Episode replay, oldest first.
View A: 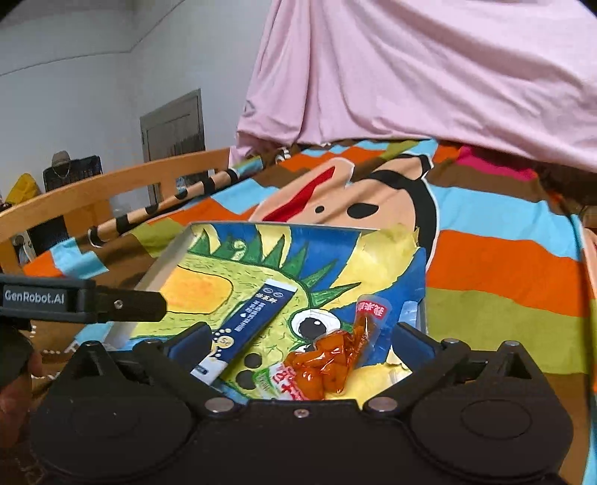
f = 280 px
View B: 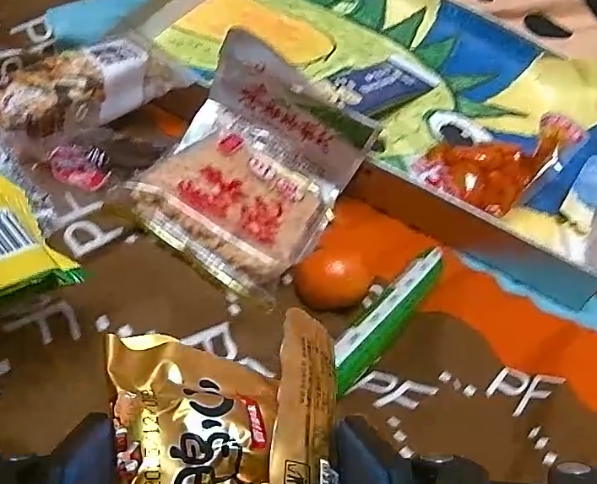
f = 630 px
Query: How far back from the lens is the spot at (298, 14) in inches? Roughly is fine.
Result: About 20 in.
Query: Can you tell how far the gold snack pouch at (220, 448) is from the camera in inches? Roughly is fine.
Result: About 5 in.
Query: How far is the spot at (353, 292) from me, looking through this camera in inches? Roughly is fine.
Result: About 11 in.
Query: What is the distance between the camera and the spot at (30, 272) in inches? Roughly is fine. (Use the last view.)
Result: About 6 in.
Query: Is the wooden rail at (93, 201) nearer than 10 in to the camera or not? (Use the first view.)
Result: No.
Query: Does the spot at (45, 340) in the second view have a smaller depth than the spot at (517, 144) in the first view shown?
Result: Yes.
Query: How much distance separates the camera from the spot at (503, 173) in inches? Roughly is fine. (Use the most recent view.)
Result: About 15 in.
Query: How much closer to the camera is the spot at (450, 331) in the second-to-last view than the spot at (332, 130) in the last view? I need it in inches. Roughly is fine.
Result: 3 in.
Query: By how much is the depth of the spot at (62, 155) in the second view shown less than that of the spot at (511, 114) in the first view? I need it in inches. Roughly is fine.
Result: 2 in.
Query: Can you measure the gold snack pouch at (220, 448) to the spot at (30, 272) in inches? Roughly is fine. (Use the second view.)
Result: About 3 in.
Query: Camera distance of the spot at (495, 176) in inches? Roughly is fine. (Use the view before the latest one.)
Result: About 14 in.
